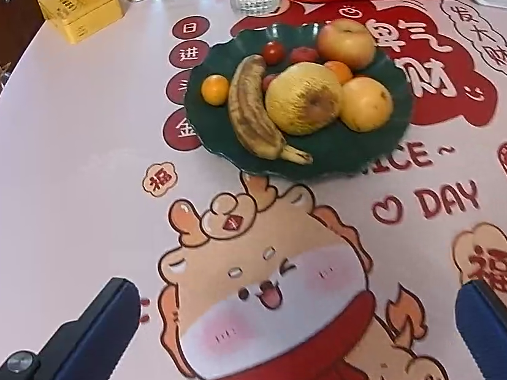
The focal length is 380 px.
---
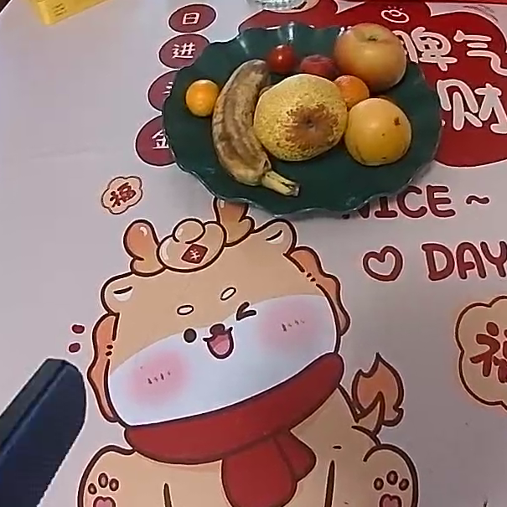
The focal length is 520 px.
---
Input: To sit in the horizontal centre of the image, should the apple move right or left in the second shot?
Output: left
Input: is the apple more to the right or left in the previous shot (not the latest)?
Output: right
